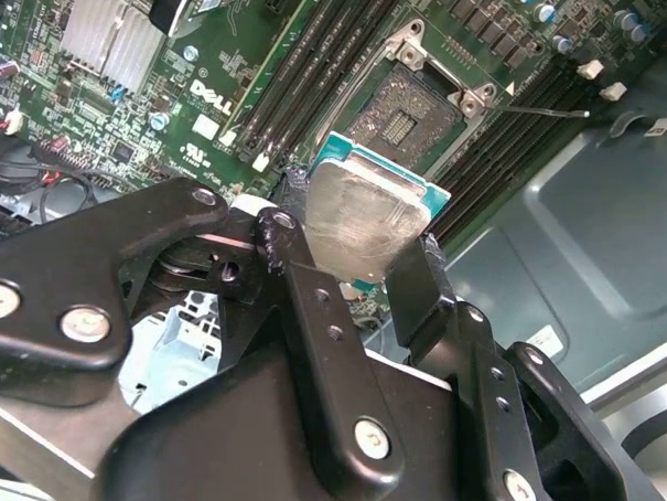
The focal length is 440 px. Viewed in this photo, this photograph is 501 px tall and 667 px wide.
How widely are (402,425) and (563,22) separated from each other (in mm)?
245

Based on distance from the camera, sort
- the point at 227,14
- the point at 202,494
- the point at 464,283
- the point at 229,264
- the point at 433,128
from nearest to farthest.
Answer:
1. the point at 202,494
2. the point at 229,264
3. the point at 227,14
4. the point at 433,128
5. the point at 464,283

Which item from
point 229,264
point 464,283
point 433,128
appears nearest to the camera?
point 229,264

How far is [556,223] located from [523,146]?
2.09 inches

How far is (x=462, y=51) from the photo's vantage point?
24.0 centimetres

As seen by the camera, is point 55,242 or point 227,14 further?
point 227,14

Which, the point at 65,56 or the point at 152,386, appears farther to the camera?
the point at 152,386

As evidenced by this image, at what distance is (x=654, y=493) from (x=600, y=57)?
23.1 cm

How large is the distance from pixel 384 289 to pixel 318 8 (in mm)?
195

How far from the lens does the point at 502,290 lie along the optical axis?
0.26 m

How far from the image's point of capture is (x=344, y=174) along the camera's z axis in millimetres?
135

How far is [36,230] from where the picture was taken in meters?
0.07

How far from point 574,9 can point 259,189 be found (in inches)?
8.02

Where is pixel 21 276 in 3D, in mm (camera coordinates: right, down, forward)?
(-44, 4, 61)

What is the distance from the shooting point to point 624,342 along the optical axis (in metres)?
0.18

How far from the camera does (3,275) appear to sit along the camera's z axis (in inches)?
2.34

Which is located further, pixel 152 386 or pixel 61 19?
pixel 152 386

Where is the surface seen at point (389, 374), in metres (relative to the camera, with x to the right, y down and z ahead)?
(0.011, 0.025, 0.087)

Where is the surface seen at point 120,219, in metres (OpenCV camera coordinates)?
(-0.040, -0.006, 0.082)

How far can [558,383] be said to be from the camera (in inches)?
4.19

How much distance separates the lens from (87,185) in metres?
0.28

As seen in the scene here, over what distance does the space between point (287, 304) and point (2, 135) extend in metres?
0.28

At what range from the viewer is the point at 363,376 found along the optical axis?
0.07m
